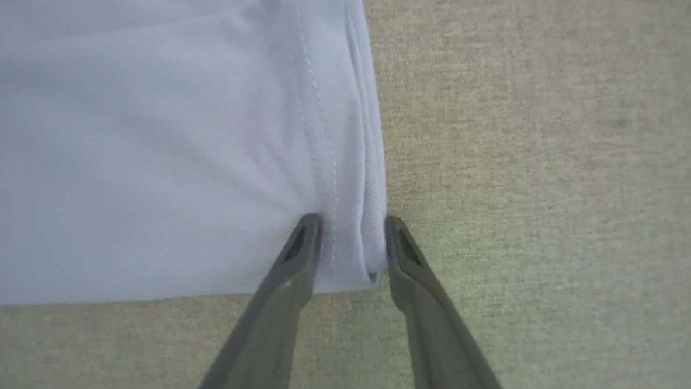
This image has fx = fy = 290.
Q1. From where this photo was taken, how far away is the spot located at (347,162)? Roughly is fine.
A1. ~4 in

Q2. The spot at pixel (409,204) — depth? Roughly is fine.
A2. ~4 in

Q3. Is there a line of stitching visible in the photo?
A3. Yes, there is.

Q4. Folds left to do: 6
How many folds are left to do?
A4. There are 6 folds left to do.

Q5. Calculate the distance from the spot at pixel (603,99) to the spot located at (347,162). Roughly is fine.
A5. ~3 in

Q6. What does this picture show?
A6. A gripper's two dark fingers are at the edge of a pale, folded piece of fabric lying on a beige-grey woven-looking surface.

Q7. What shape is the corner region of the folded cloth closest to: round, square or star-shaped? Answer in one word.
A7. Square

